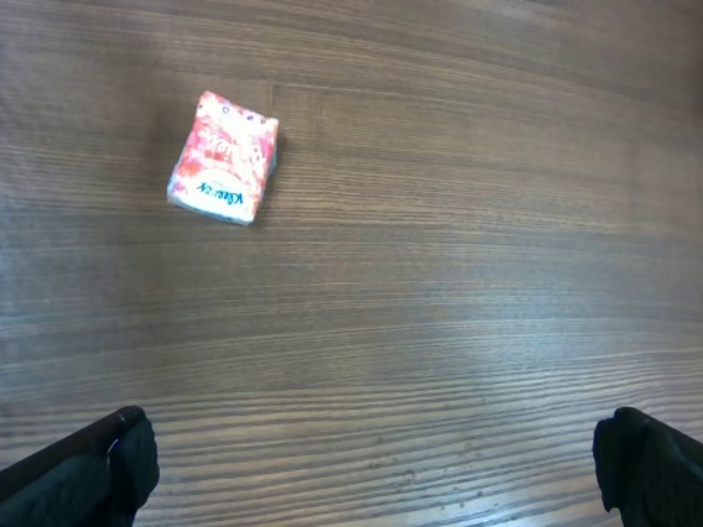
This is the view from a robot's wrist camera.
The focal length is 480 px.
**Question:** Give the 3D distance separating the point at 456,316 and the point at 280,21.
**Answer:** Looks like 27 centimetres.

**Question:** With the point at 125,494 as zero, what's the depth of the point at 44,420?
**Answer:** That's about 20 centimetres.

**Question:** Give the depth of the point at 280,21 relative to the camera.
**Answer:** 36 centimetres or so.

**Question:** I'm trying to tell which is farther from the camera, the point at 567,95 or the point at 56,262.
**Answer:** The point at 567,95 is further.

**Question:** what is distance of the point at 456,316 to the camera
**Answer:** It's 38 centimetres away.

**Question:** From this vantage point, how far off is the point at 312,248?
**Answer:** I'd estimate 35 centimetres.

